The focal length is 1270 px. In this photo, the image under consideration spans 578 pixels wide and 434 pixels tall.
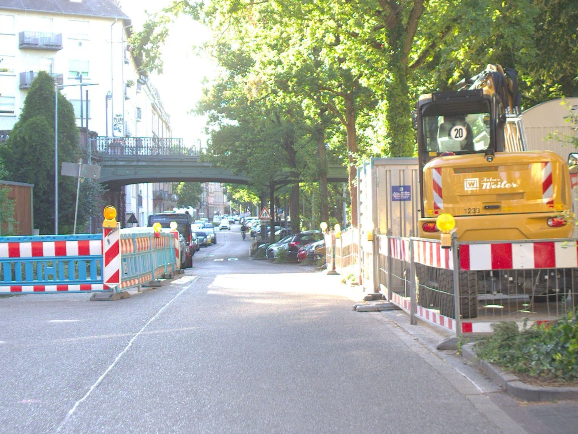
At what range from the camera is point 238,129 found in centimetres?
5871

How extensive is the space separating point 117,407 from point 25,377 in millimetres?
1942

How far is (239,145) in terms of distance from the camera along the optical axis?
66596 mm

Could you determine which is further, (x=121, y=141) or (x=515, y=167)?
(x=121, y=141)

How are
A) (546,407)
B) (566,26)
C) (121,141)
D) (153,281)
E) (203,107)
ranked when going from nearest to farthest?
(546,407), (153,281), (566,26), (203,107), (121,141)

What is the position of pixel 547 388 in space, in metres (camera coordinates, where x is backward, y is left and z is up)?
(-9.29, -1.87, -1.24)

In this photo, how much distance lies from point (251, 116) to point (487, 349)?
137 ft

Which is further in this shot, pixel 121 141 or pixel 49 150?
pixel 121 141

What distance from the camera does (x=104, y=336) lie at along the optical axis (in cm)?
1434

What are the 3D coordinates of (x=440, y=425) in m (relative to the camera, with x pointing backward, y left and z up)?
(-8.35, -0.99, -1.35)

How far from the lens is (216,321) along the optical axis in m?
15.9

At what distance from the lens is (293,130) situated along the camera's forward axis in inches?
2226

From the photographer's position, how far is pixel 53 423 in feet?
27.9

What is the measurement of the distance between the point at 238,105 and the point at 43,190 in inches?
571

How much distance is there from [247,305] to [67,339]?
525 cm

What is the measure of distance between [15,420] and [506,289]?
809 centimetres

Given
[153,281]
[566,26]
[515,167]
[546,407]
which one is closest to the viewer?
[546,407]

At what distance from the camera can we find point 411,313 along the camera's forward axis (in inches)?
653

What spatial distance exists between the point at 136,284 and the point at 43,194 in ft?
88.1

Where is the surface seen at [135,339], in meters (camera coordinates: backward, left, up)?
(-13.74, 1.66, -1.32)

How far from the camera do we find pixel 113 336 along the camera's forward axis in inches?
564

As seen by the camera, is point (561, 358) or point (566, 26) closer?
point (561, 358)

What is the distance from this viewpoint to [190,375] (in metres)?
10.9
